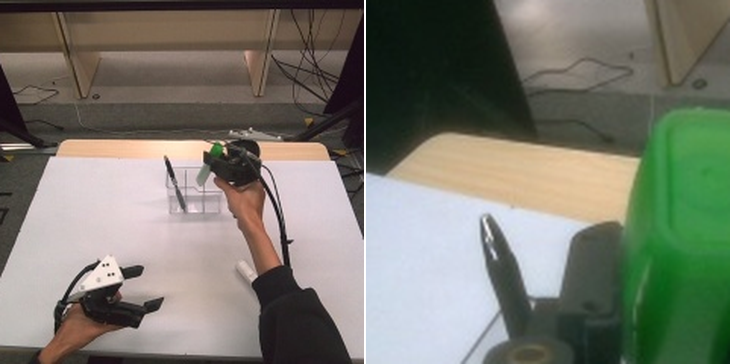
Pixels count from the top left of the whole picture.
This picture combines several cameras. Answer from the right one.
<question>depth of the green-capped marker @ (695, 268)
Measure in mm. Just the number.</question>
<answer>68</answer>
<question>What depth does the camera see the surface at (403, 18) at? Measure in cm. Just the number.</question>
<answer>128.2</answer>
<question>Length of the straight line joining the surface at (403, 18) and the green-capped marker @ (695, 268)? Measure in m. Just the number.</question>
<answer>1.309</answer>
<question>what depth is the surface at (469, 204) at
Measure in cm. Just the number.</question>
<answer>45.1</answer>
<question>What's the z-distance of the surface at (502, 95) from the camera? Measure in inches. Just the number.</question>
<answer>55.9</answer>
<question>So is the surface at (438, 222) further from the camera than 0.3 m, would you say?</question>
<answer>Yep.</answer>
